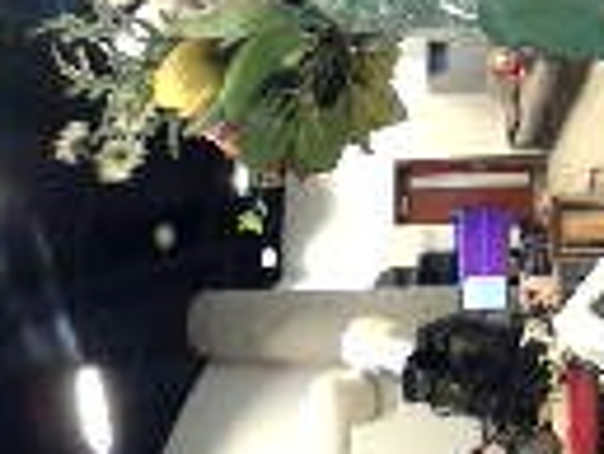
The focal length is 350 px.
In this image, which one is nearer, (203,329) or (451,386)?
(451,386)

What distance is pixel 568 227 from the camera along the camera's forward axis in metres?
0.403

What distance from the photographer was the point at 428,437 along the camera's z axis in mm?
2036

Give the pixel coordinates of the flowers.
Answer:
[231, 39]

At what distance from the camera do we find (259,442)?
2.384 meters

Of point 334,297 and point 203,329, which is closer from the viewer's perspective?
point 334,297

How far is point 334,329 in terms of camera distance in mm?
2741

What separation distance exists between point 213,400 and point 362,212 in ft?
8.931

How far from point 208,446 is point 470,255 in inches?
94.92

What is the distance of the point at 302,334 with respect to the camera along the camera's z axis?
9.399 ft

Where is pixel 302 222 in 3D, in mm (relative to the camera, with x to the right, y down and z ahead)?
(-5, -63, 4838)

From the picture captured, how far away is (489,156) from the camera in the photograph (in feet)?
13.095

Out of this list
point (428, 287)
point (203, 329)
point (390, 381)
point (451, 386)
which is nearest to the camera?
point (451, 386)

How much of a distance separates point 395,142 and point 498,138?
4.337 feet

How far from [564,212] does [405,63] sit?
493.0cm

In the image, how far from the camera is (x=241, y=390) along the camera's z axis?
296.6 centimetres

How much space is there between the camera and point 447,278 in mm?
3470

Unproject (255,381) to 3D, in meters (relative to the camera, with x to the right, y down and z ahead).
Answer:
(-0.468, 1.308, 3.028)
